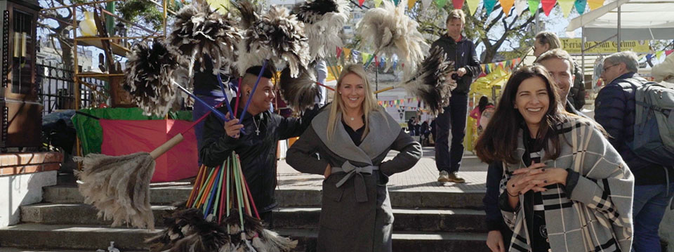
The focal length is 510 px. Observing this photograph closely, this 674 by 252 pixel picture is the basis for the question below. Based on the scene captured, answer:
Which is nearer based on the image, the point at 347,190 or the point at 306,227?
the point at 347,190

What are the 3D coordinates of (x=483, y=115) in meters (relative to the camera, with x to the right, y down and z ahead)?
(2.55, -0.18, 8.88)

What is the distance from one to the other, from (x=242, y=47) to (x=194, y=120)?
60.9 inches

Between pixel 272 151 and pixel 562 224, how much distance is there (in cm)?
167

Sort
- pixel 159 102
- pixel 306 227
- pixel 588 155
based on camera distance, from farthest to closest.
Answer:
pixel 306 227 > pixel 159 102 > pixel 588 155

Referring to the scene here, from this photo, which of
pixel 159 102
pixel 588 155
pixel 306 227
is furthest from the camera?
pixel 306 227

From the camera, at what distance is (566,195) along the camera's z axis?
2.03 m

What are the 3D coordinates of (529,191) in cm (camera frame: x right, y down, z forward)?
(81, 28, 213)

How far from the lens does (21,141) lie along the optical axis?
5.38 m

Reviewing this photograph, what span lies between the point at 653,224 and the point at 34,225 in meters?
5.06

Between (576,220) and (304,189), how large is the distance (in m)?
3.02

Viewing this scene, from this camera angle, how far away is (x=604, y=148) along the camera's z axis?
80.6 inches

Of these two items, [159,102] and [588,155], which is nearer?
[588,155]

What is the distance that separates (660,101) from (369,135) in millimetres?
1741

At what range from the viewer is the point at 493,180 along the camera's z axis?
7.89 feet

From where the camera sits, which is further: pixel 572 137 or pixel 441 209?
pixel 441 209

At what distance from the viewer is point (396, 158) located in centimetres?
270

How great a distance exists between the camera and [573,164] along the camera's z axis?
2.06 meters

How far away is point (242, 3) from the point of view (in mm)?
2830

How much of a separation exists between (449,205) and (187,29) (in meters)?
3.04

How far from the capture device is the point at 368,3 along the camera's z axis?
2338 cm

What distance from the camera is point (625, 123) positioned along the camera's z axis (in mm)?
3123

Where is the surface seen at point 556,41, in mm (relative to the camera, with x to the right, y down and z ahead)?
(1745, -670, 4047)
